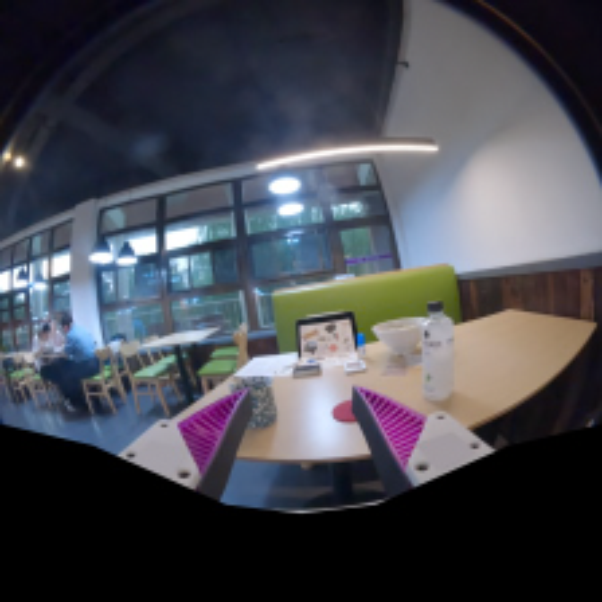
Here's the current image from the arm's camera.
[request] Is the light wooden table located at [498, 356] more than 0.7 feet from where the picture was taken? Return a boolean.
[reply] True
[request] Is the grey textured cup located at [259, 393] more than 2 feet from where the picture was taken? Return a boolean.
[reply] False
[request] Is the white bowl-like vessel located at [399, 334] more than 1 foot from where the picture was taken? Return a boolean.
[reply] True
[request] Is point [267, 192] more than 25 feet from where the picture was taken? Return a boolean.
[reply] False
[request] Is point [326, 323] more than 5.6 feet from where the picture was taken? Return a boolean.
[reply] False
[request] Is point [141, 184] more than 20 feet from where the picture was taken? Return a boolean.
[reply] False
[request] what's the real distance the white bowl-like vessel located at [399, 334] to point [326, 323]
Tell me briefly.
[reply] Around 1.2 feet, point to point.
